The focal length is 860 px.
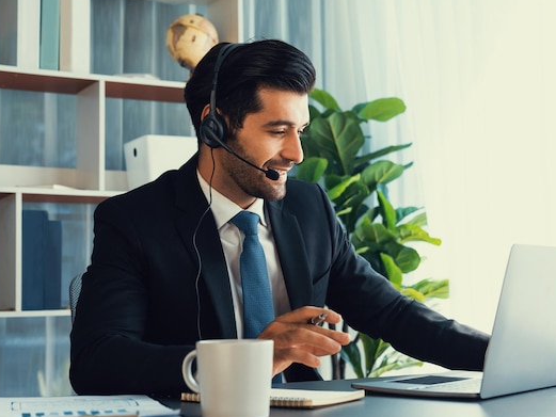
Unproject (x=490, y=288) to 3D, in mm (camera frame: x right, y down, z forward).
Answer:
(682, 257, 2744)

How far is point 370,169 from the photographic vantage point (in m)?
3.08

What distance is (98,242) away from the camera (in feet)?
5.07

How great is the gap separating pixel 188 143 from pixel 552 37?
3.91 feet

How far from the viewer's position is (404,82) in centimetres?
321

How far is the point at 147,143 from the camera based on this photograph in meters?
2.80

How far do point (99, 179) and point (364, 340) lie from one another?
106 cm

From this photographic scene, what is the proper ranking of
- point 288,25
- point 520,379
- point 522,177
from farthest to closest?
1. point 288,25
2. point 522,177
3. point 520,379

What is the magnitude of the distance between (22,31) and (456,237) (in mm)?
1549

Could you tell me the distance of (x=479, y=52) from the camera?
9.23 ft

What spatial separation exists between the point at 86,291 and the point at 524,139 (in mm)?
1609

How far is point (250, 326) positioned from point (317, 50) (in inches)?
91.4

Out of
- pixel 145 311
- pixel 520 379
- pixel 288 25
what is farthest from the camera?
pixel 288 25

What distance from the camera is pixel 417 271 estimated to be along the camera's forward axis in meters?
3.16

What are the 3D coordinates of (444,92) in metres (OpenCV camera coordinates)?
(0.58, -0.40, 2.98)

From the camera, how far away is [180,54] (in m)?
2.86

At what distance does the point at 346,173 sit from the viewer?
10.3ft

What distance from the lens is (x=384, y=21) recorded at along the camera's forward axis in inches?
133

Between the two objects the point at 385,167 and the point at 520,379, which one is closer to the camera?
the point at 520,379

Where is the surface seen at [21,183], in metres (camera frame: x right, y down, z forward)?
(-0.89, -0.09, 2.98)

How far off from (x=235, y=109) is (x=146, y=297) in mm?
425

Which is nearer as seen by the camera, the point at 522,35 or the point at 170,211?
the point at 170,211

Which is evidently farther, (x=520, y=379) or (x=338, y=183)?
(x=338, y=183)
